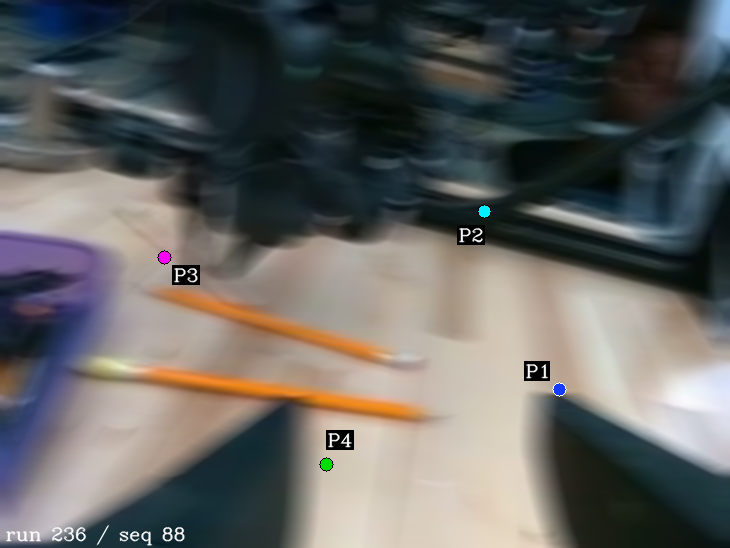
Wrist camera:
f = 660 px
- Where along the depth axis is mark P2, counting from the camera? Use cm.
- Approximately 68.4 centimeters.
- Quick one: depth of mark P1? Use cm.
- Approximately 45.7 centimeters.
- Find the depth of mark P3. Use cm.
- Approximately 50.4 centimeters.
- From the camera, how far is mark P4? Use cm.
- Approximately 33.9 centimeters.
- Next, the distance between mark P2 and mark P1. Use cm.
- Approximately 27.0 centimeters.
